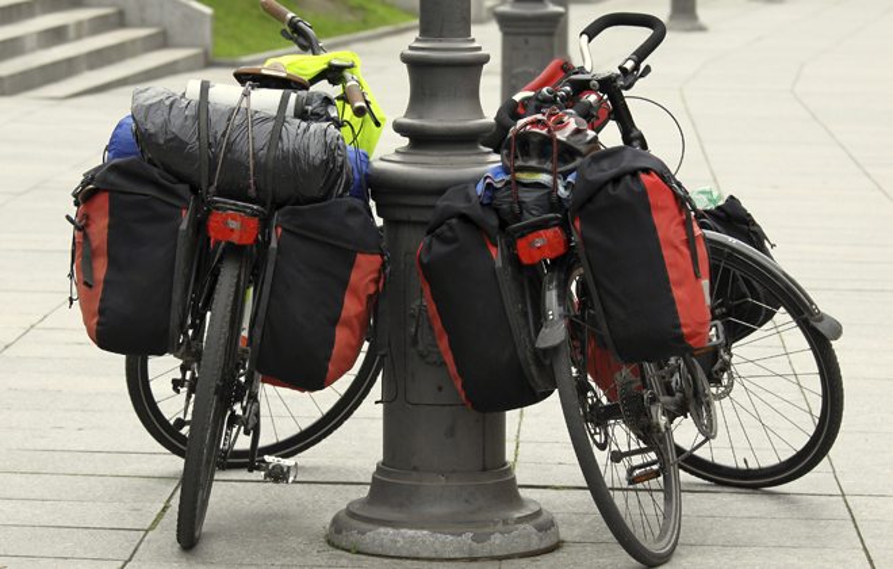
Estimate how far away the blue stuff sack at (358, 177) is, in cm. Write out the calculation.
Edge pixels: (357, 148), (360, 199)
Actual size ≈ 13.8 cm
Apparent size = sqrt((360 - 357)^2 + (199 - 148)^2) = 51 px
Focal length ≈ 3680 px
Distance from the camera = focal length * actual size / apparent size = 3680 * 13.8 / 51 = 995.8 cm
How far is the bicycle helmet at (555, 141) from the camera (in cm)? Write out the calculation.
Edge pixels: (502, 164), (596, 133)
Actual size ≈ 25.3 cm
Apparent size = sqrt((596 - 502)^2 + (164 - 133)^2) = 99 px
Distance from the camera = focal length * actual size / apparent size = 3680 * 25.3 / 99 = 940.4 cm
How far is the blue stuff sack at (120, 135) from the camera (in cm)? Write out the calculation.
Edge pixels: (127, 114), (126, 158)
Actual size ≈ 11.6 cm
Apparent size = sqrt((127 - 126)^2 + (158 - 114)^2) = 44 px
Distance from the camera = focal length * actual size / apparent size = 3680 * 11.6 / 44 = 970.2 cm
